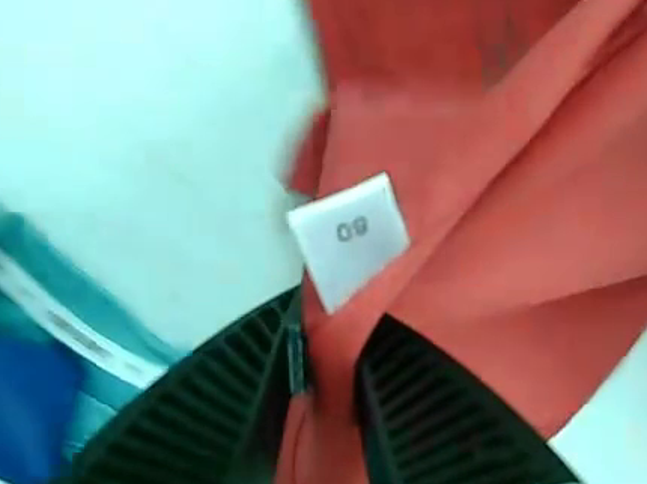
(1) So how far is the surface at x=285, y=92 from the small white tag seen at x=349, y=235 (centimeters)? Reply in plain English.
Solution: In the real scene, the surface at x=285, y=92 and the small white tag seen at x=349, y=235 are separated by 11.4 cm, point to point.
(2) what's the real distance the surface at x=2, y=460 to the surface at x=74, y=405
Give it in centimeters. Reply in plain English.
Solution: The straight-line distance between the surface at x=2, y=460 and the surface at x=74, y=405 is 3.1 cm.
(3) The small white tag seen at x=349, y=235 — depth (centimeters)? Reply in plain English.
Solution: Along the camera's viewing axis, the small white tag seen at x=349, y=235 is 12.6 cm out.
